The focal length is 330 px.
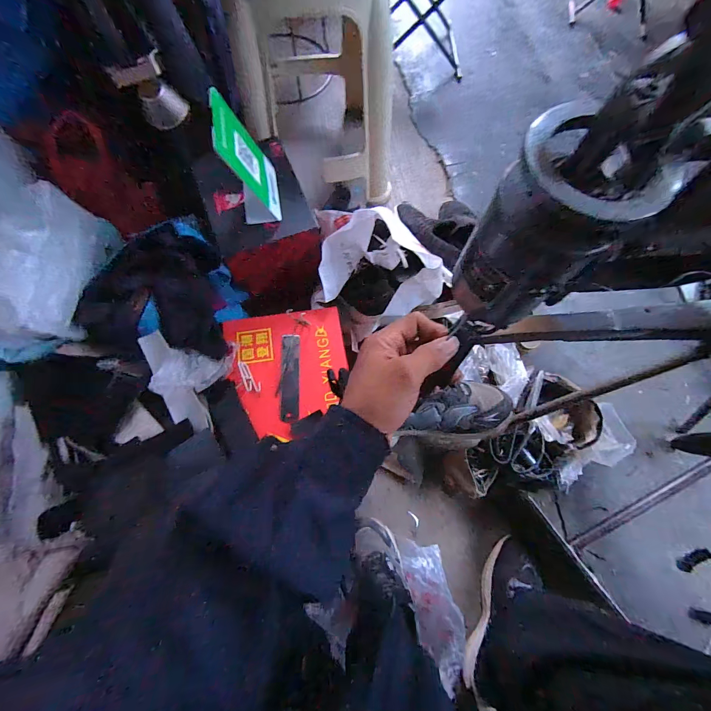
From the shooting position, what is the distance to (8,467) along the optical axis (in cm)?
50.4

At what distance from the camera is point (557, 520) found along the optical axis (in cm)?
67.2

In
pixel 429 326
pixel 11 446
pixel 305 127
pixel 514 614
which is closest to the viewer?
pixel 429 326

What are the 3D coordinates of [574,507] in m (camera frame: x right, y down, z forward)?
(0.446, 0.308, 0.680)

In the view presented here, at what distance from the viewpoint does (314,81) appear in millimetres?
889

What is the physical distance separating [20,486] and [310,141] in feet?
3.243

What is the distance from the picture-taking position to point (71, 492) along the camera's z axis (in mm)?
546

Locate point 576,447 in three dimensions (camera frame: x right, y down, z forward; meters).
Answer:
(0.414, 0.171, 0.627)

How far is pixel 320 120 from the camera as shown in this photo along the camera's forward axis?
3.059 ft

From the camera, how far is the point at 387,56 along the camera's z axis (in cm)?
91.3

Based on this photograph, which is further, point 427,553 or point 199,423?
point 427,553

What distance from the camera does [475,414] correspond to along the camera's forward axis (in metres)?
0.402

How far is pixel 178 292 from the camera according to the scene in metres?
0.568

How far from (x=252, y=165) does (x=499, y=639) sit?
0.870 m

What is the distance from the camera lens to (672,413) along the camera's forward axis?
2.420 ft

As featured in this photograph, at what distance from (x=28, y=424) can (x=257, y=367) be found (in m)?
0.361

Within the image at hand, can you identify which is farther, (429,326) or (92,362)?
(92,362)

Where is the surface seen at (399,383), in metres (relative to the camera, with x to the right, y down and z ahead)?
(0.034, 0.021, 0.254)

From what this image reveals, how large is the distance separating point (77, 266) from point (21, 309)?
10.2 cm

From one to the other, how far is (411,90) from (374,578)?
1.214m

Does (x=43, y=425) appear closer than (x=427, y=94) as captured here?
Yes

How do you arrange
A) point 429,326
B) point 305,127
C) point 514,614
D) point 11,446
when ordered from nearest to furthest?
1. point 429,326
2. point 11,446
3. point 514,614
4. point 305,127

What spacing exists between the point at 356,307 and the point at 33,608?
25.79 inches
